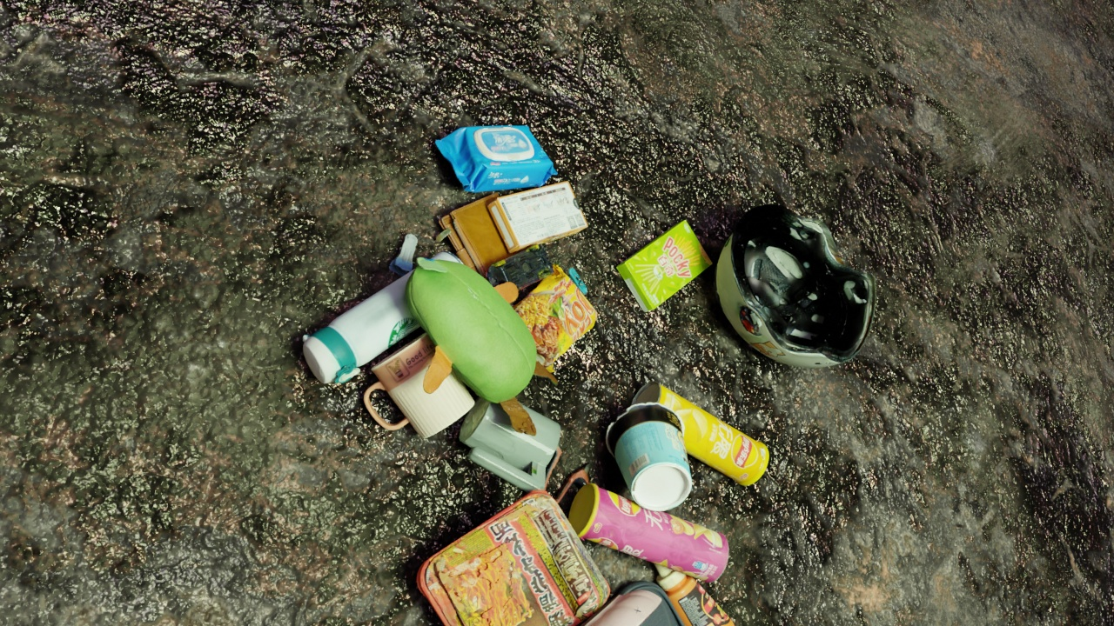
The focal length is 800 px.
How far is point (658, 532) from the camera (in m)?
1.02
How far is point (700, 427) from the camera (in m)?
1.14
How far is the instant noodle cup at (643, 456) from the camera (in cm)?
106.5
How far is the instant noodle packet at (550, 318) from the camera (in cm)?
111.2
